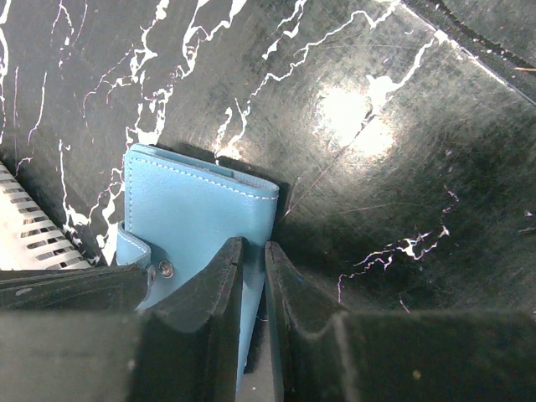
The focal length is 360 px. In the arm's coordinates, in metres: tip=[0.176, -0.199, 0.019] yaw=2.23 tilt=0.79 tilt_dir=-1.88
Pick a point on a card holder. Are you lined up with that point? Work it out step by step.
Card holder: pixel (198, 204)
Where the gripper would land if lowered straight down: (253, 247)
Offset right in the image ≈ -0.024 m
Offset up in the image ≈ 0.016 m
Image right, in the arm's axes = (cos(yaw), sin(yaw)) = (cos(2.23), sin(2.23)) = (-0.612, 0.790)
Image up, in the arm's axes = (-sin(yaw), cos(yaw)) = (-0.790, -0.612)
Move = offset right × image right + offset up × image up = -0.024 × (-0.612, 0.790) + 0.016 × (-0.790, -0.612) = (0.002, -0.029) m
New position = tip + move = (0.176, -0.199) + (0.002, -0.029) = (0.178, -0.228) m
Length of the move = √(0.002² + (-0.029)²) = 0.029 m
Lined up (within 0.02 m)? 0.029 ≥ 0.02, so no
